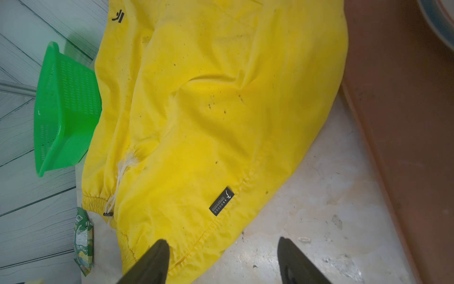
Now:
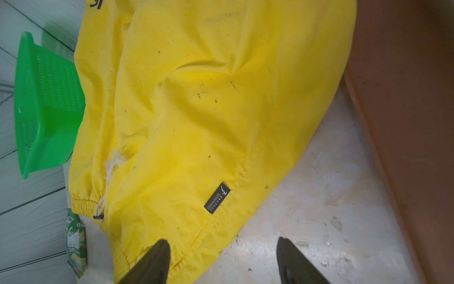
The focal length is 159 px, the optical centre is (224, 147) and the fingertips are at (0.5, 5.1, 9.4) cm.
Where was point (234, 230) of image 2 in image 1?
[237, 231]
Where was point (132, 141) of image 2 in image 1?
[145, 144]
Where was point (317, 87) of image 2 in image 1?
[315, 104]
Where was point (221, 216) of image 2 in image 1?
[224, 218]
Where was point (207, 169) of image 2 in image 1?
[213, 174]
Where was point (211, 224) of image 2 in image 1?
[215, 225]
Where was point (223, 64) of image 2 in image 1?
[233, 79]
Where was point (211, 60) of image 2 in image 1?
[222, 75]
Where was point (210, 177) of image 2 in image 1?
[216, 181]
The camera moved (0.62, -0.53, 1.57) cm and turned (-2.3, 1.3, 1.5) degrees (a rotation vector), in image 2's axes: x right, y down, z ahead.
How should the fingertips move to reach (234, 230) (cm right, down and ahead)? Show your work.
Match in image 1: (237, 231)
Lens distortion: small
With the camera's turn undone = (237, 231) rotated by (2.3, -1.3, -1.5) degrees = (235, 223)
Parallax in y = 223 − 230 = -7 px, too small to triangulate
Depth ≈ 17.9 cm
Right of the camera ≈ 1.2 cm
Down from the camera ≈ 8.6 cm
From the fingertips = (right, down, depth) − fingertips = (1.2, 8.6, 17.9) − (0.5, 5.1, 9.4) = (0.7, 3.5, 8.5) cm
Between the fingers? no
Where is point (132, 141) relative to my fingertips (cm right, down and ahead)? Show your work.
Match in image 1: (145, 144)
Lens distortion: small
With the camera's turn undone = (145, 144) rotated by (2.3, -1.3, -1.5) degrees = (140, 140)
Parallax in x = 140 − 132 = 8 px, too small to triangulate
Depth ≈ 26.6 cm
Right of the camera = (x − centre x) × depth / focal length = (132 − 224) × 26.6 / 159 = -15.4 cm
Down from the camera = (y − centre y) × depth / focal length = (141 − 147) × 26.6 / 159 = -1.0 cm
From the fingertips = (right, down, depth) − fingertips = (-15.4, -1.0, 26.6) − (0.5, 5.1, 9.4) = (-15.9, -6.1, 17.2) cm
Between the fingers? no
